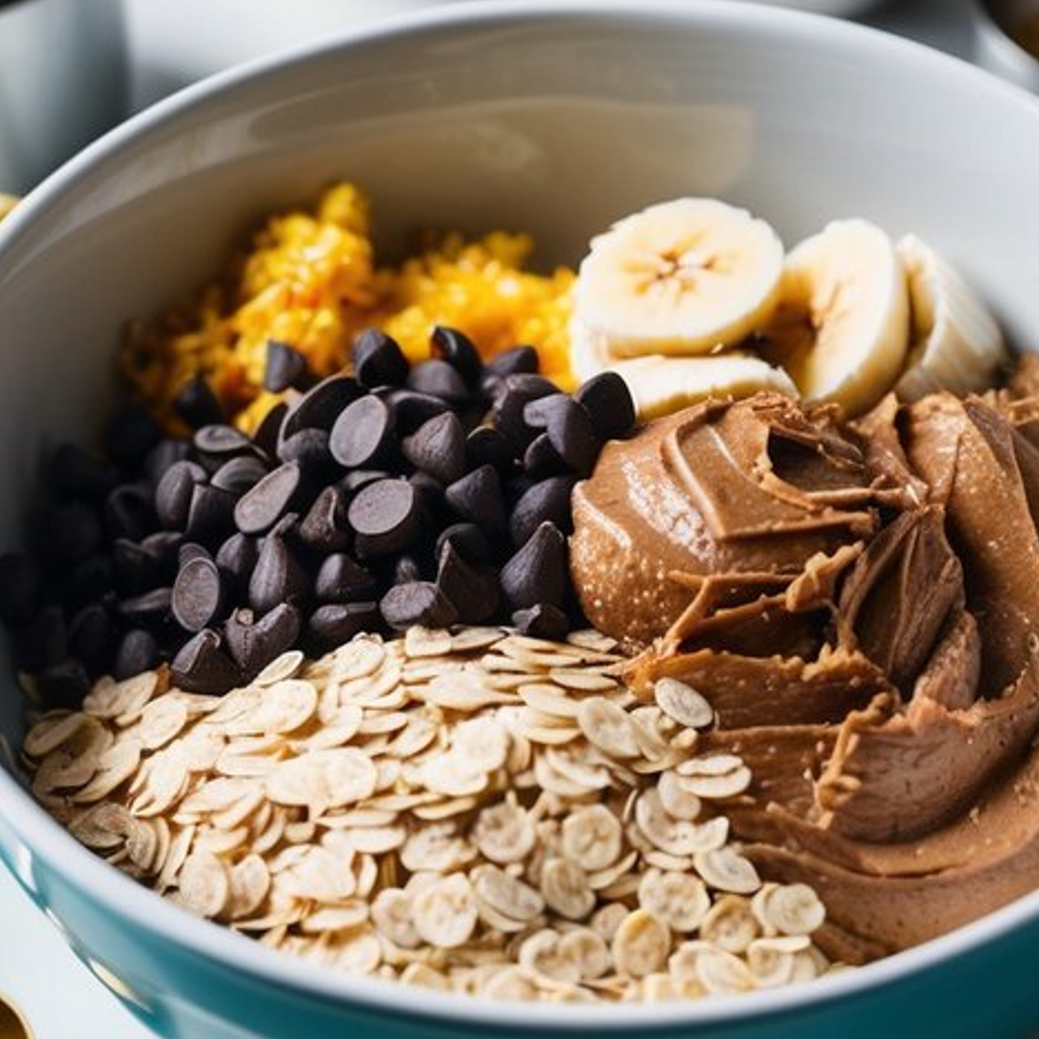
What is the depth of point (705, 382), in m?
0.574
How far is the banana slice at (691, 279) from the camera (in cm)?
59.5
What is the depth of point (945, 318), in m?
0.588
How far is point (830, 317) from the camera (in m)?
0.593
